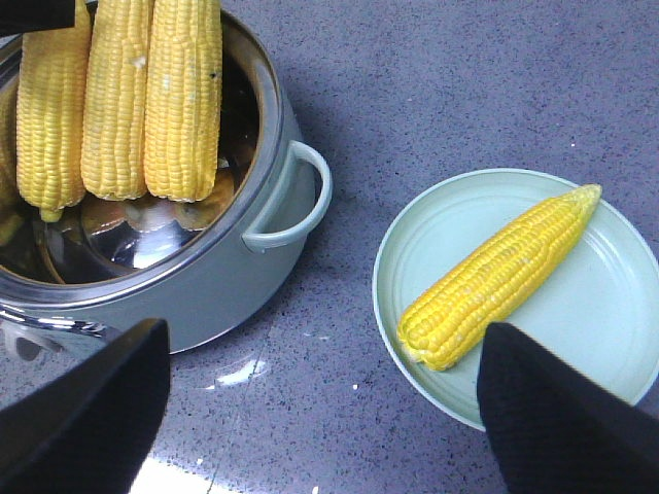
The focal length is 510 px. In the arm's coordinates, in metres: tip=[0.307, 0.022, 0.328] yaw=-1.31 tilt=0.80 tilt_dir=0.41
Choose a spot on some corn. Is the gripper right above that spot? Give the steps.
Corn: pixel (497, 277)
Going straight down, the gripper lands at: (380, 428)
Offset right in the picture ≈ 0.082 m
Offset up in the picture ≈ 0.090 m
Picture right, in the arm's axes = (cos(yaw), sin(yaw)) = (cos(-1.31), sin(-1.31)) = (0.258, -0.966)
Picture up, in the arm's axes = (-sin(yaw), cos(yaw)) = (0.966, 0.258)
Move = offset right × picture right + offset up × picture up = 0.082 × (0.258, -0.966) + 0.090 × (0.966, 0.258) = (0.108, -0.056) m
Target = tip + move = (0.307, 0.022) + (0.108, -0.056) = (0.415, -0.034) m
Length of the move = √(0.108² + (-0.056)²) = 0.122 m
Lined up (within 0.02 m)? 0.122 ≥ 0.02, so no
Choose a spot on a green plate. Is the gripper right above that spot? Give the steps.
Green plate: pixel (593, 313)
Going straight down, the gripper lands at: (380, 428)
Offset right in the picture ≈ 0.153 m
Offset up in the picture ≈ 0.076 m
Picture right, in the arm's axes = (cos(yaw), sin(yaw)) = (cos(-1.31), sin(-1.31)) = (0.258, -0.966)
Picture up, in the arm's axes = (-sin(yaw), cos(yaw)) = (0.966, 0.258)
Move = offset right × picture right + offset up × picture up = 0.153 × (0.258, -0.966) + 0.076 × (0.966, 0.258) = (0.113, -0.128) m
Target = tip + move = (0.307, 0.022) + (0.113, -0.128) = (0.420, -0.106) m
Length of the move = √(0.113² + (-0.128)²) = 0.171 m
Lined up (within 0.02 m)? 0.171 ≥ 0.02, so no
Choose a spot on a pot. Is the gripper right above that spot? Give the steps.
Pot: pixel (216, 278)
Going straight down, the gripper lands at: (380, 428)
Offset right in the picture ≈ -0.092 m
Offset up in the picture ≈ 0.079 m
Picture right, in the arm's axes = (cos(yaw), sin(yaw)) = (cos(-1.31), sin(-1.31)) = (0.258, -0.966)
Picture up, in the arm's axes = (-sin(yaw), cos(yaw)) = (0.966, 0.258)
Move = offset right × picture right + offset up × picture up = -0.092 × (0.258, -0.966) + 0.079 × (0.966, 0.258) = (0.053, 0.109) m
Target = tip + move = (0.307, 0.022) + (0.053, 0.109) = (0.360, 0.131) m
Length of the move = √(0.053² + 0.109²) = 0.121 m
Lined up (within 0.02 m)? 0.121 ≥ 0.02, so no
